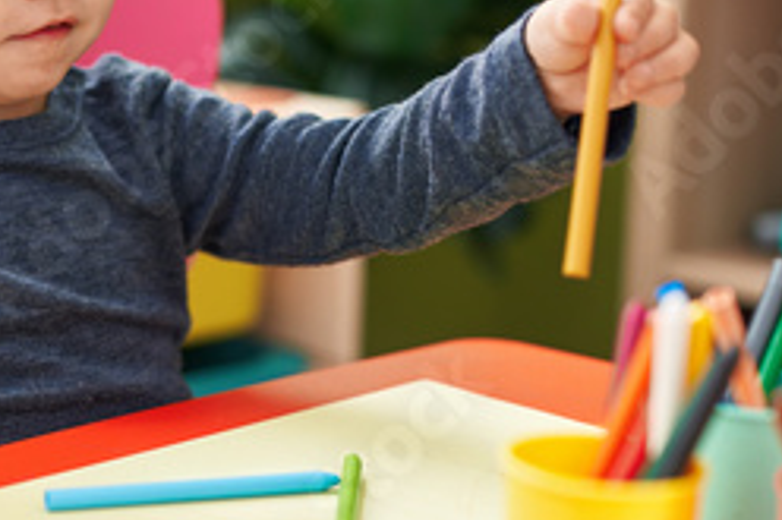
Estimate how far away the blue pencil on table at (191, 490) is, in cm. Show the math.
Edges: (43, 501), (340, 481)
Actual size ~ 11.7 cm
Size in the image = sqrt((340 - 43)**2 + (501 - 481)**2) = 298 px
Focal length ~ 1650 px
Depth = focal length * actual size / size in the image = 1650 * 11.7 / 298 = 64.8 cm
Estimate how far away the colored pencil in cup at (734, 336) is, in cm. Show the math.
Edges: (714, 286), (753, 408)
Actual size ~ 4.0 cm
Size in the image = sqrt((753 - 714)**2 + (408 - 286)**2) = 128 px
Depth = focal length * actual size / size in the image = 1650 * 4.0 / 128 = 51.6 cm
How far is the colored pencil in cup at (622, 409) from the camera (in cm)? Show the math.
Edges: (651, 323), (598, 477)
Actual size ~ 4.8 cm
Size in the image = sqrt((651 - 598)**2 + (477 - 323)**2) = 163 px
Depth = focal length * actual size / size in the image = 1650 * 4.8 / 163 = 48.6 cm
